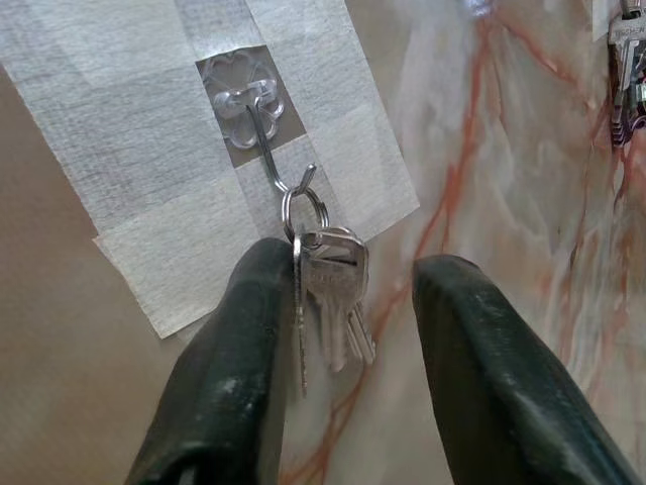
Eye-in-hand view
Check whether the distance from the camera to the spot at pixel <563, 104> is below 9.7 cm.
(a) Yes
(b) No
b
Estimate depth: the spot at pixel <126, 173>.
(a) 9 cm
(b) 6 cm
a
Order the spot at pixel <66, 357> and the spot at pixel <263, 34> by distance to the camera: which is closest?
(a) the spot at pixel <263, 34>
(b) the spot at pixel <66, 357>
b
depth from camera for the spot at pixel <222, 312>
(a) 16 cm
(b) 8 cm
b
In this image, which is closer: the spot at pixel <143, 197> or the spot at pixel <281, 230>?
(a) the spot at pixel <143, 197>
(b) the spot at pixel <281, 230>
a
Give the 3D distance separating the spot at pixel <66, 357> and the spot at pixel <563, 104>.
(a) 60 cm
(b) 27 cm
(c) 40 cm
b
